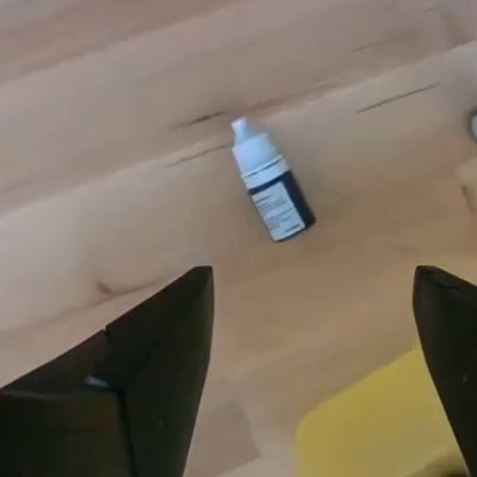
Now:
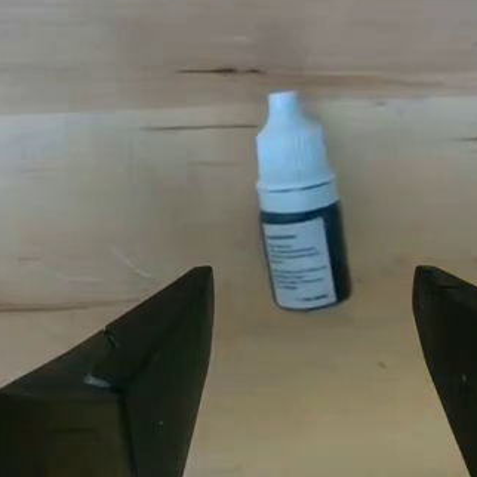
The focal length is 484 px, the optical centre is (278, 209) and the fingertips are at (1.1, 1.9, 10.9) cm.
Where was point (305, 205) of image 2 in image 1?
[270, 176]
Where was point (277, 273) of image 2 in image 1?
[267, 221]
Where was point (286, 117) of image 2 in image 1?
[244, 132]
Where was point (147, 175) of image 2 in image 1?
[178, 191]
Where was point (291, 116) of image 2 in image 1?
[246, 131]
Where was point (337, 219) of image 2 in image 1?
[292, 179]
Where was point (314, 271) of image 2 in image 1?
[286, 213]
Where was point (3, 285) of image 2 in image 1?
[116, 278]
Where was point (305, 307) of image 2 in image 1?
[288, 235]
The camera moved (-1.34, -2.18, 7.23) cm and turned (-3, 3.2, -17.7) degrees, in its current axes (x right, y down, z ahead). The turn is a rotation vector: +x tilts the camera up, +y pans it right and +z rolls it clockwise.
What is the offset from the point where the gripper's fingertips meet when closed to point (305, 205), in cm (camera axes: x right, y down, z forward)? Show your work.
Match in image 1: (270, 176)
Lens distortion: small
Without the rotation = (270, 176) rotated by (3, -3.2, 17.7) degrees = (258, 146)
Disparity in y = 146 - 205 = -59 px
Pixels from centre = 146 - 209 = -63 px
Depth = (focal length * move down - pixels from centre * move ahead) / disparity = (484 * (-2.18) - (-63) * 7.23) / (-59) = (-1055.12 - (-455.49)) / (-59) = -599.63 / (-59) = 10.2 cm
Right of the camera = (x - centre x) * depth / focal length = (305 - 278) * 10.2 / 484 = 0.6 cm
Down from the camera = (y - centre y) * depth / focal length = (205 - 209) * 10.2 / 484 = -0.1 cm
From the fingertips = (right, down, depth) - fingertips = (0.6, -0.1, 10.2) - (1.1, 1.9, 10.9) = (-0.5, -2.0, -0.7) cm
Is that point where the fingertips would close? no
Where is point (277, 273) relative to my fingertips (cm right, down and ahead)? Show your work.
Match in image 1: (267, 221)
Lens distortion: small
Without the rotation = (267, 221) rotated by (3, -3.2, 17.7) degrees = (241, 188)
Disparity in y = 188 - 273 = -85 px
Pixels from centre = 188 - 209 = -21 px
Depth = (focal length * move down - pixels from centre * move ahead) / disparity = (484 * (-2.18) - (-21) * 7.23) / (-85) = (-1055.12 - (-151.83)) / (-85) = -903.29 / (-85) = 10.6 cm
Right of the camera = (x - centre x) * depth / focal length = (277 - 278) * 10.6 / 484 = 0.0 cm
Down from the camera = (y - centre y) * depth / focal length = (273 - 209) * 10.6 / 484 = 1.4 cm
From the fingertips = (right, down, depth) - fingertips = (0.0, 1.4, 10.6) - (1.1, 1.9, 10.9) = (-1.1, -0.5, -0.3) cm
Is that point where the fingertips would close? yes
